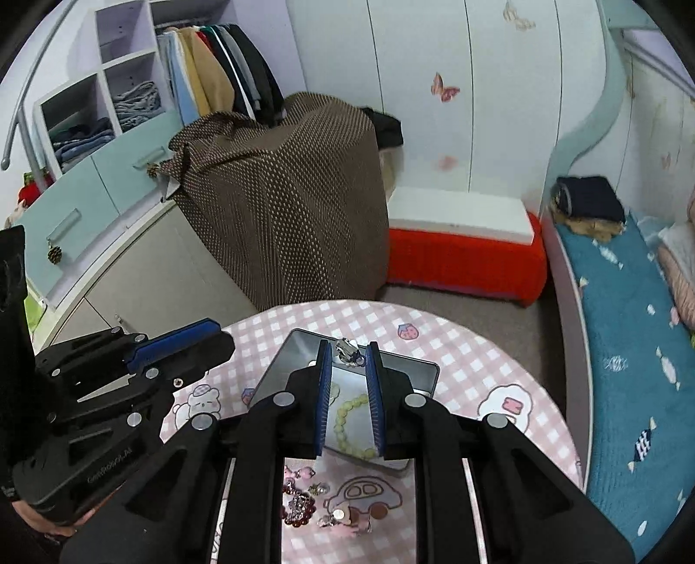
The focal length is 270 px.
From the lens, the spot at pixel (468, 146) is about 38.5 in away.
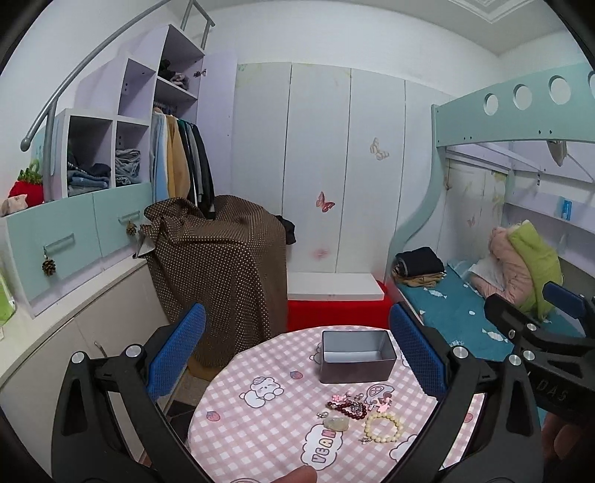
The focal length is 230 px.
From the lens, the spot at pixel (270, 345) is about 19.3 in away.
